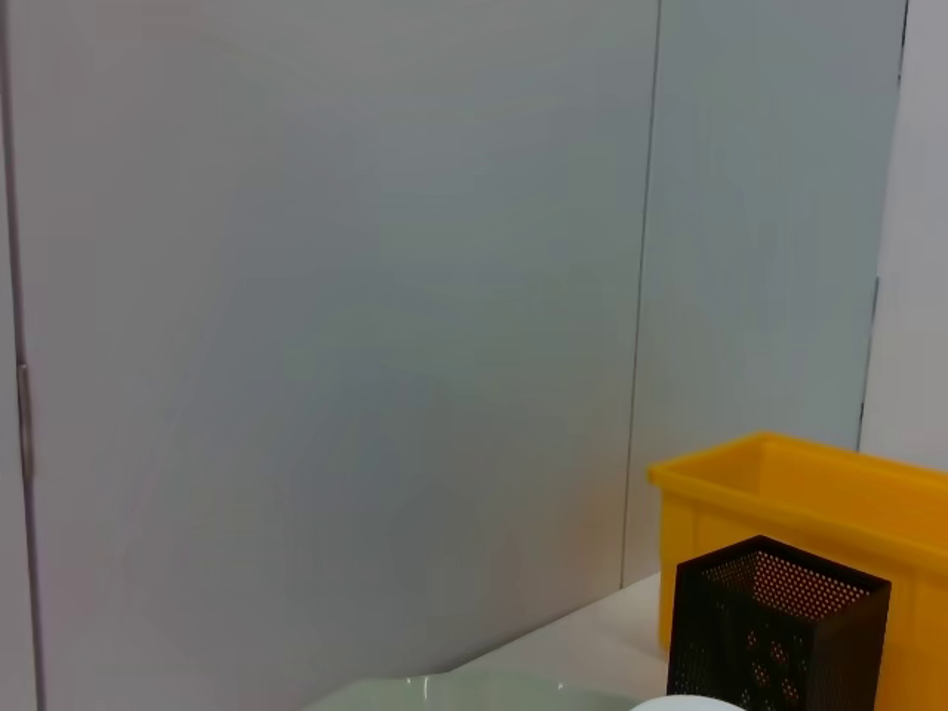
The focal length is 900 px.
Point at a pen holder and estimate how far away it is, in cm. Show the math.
Pixel: (770, 630)
Endpoints: (673, 616), (884, 635)
Apparent size = √((884 − 673)² + (635 − 616)²) = 212 px
Actual size ≈ 9.6 cm
Depth = focal length × actual size / apparent size = 900 × 9.6 / 212 = 40.8 cm
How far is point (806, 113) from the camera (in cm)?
75.8
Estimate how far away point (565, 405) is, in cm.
58.9
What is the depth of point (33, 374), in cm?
35.9
